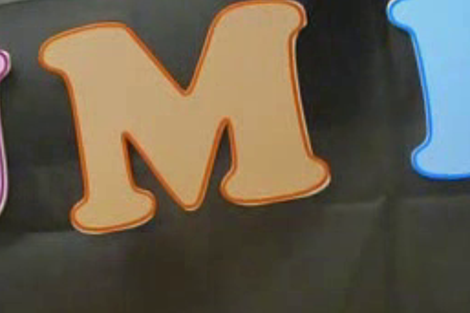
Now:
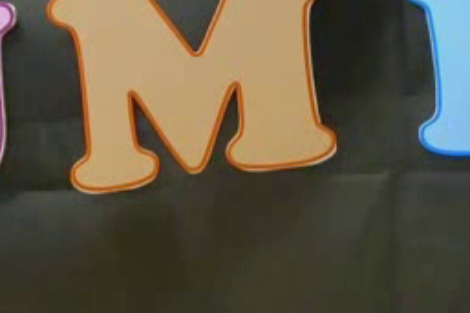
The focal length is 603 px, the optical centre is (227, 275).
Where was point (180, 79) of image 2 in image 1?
[171, 118]
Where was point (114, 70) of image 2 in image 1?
[107, 112]
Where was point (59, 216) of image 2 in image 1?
[63, 257]
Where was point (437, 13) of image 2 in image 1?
[423, 37]
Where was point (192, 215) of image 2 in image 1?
[192, 250]
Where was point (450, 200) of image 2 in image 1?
[447, 224]
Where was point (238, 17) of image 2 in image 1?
[225, 53]
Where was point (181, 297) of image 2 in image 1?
out of view
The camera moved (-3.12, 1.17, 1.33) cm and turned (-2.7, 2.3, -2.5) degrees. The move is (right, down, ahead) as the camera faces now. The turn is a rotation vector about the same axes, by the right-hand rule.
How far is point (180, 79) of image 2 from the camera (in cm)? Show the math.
Same point in image 1: (171, 118)
Lens distortion: too large to triangulate
Estimated depth ≈ 75.0 cm
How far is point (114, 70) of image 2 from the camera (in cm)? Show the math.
Same point in image 1: (107, 112)
Lens distortion: too large to triangulate
Estimated depth ≈ 74.7 cm
